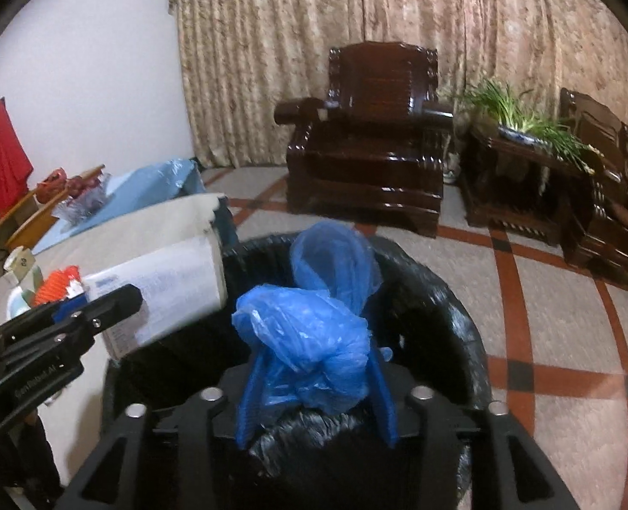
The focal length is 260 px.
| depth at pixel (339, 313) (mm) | 110 |
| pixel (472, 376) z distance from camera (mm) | 154 |
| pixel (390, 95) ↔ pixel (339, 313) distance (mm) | 1695 |
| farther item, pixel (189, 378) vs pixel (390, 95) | pixel (390, 95) |
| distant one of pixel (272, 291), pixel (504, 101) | pixel (504, 101) |
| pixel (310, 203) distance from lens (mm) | 1394 |
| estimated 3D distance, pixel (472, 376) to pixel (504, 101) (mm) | 1478 |
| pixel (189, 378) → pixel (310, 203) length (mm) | 1210 |
